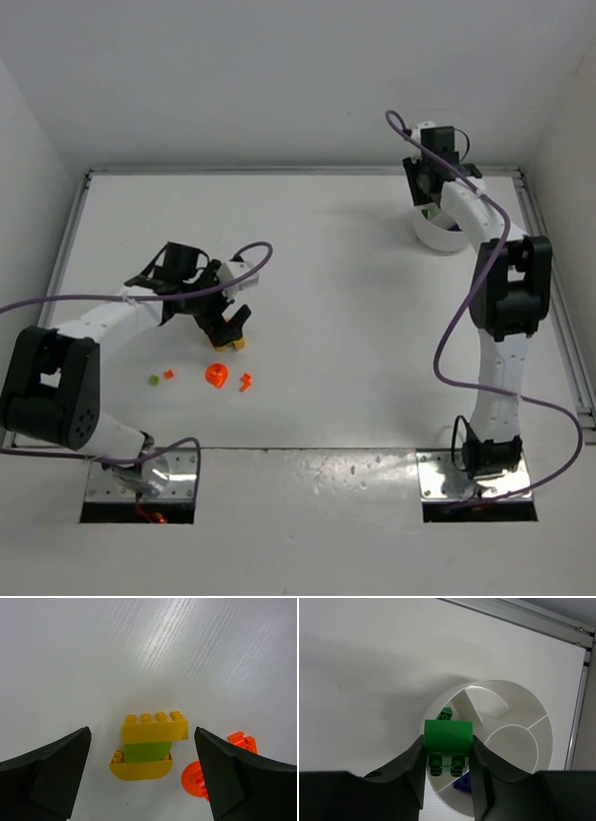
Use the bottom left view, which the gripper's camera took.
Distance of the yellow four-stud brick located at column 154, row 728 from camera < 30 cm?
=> Yes
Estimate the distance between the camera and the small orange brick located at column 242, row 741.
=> It's about 20.3 cm away.
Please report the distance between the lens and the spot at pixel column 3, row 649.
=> 18.8 cm or so.
